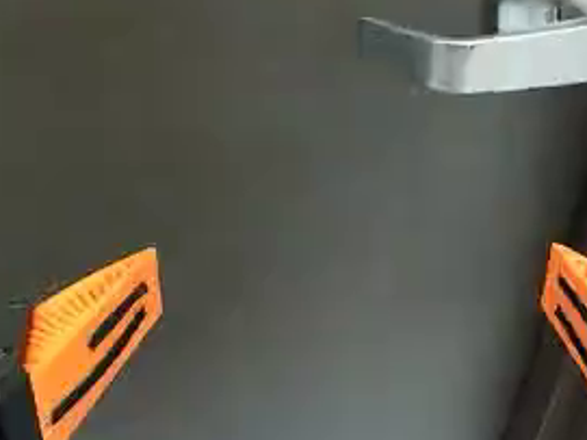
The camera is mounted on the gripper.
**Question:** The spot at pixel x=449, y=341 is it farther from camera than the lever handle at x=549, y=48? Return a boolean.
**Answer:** True

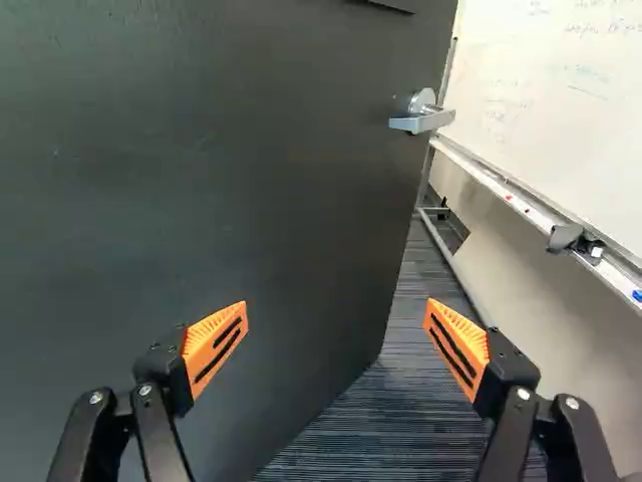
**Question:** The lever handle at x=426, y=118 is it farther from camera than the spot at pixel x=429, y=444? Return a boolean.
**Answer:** False

